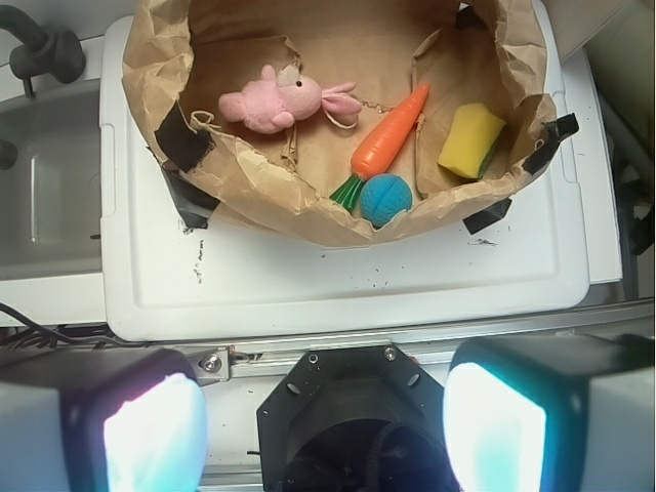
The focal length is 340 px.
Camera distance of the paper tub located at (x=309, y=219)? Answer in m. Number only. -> 0.163
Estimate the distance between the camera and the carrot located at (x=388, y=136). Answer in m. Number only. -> 0.254
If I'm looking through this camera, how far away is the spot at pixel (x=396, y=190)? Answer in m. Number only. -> 0.237
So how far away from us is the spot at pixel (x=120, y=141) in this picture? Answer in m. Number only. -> 0.276
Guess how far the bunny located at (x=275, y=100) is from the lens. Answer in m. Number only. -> 0.243
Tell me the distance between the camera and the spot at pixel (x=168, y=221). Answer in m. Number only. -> 0.271
